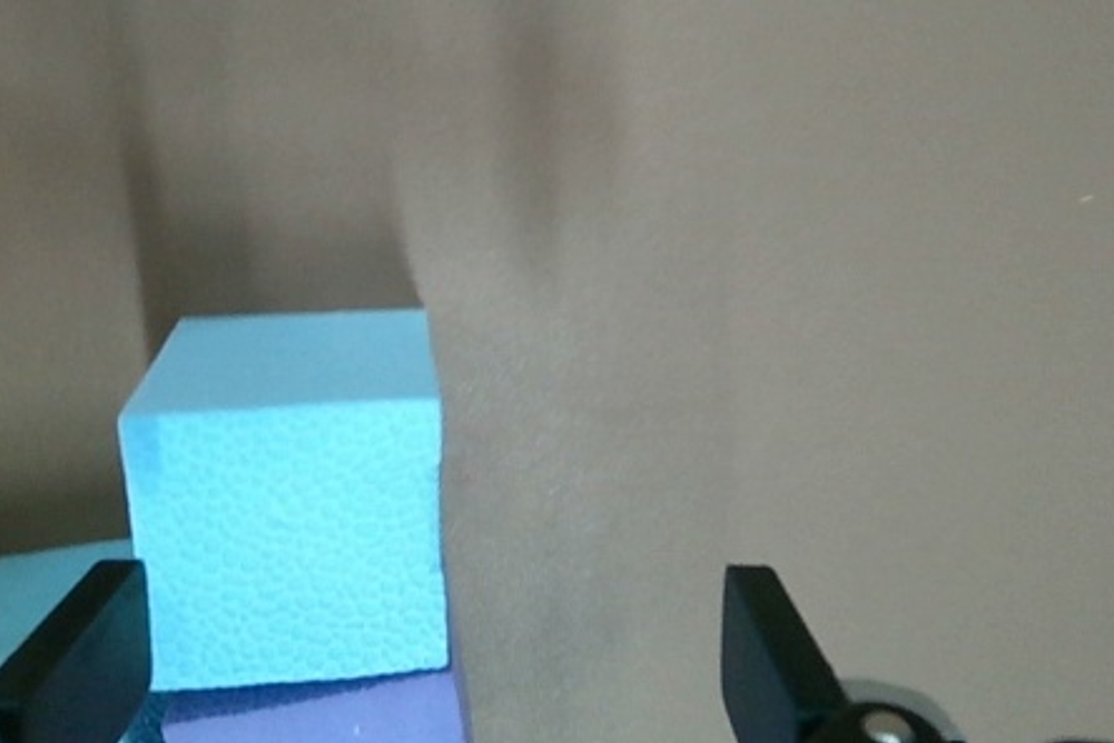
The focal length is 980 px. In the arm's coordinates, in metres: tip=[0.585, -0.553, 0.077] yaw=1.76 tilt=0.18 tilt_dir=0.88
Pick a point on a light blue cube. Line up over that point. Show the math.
Light blue cube: at (289, 523)
Spot straight below the gripper: (430, 562)
Error right in the picture ≈ -0.026 m
Error up in the picture ≈ 0.010 m
Picture right, in the arm's axes = (cos(yaw), sin(yaw)) = (cos(1.76), sin(1.76)) = (-0.188, 0.982)
Picture up, in the arm's axes = (-sin(yaw), cos(yaw)) = (-0.982, -0.188)
Move = error right × picture right + error up × picture up = -0.026 × (-0.188, 0.982) + 0.010 × (-0.982, -0.188) = (-0.005, -0.027) m
Target = tip + move = (0.585, -0.553) + (-0.005, -0.027) = (0.580, -0.580) m
Distance to move = √((-0.005)² + (-0.027)²) = 0.027 m
Lined up before the move (within 0.02 m)? 0.027 ≥ 0.02, so no
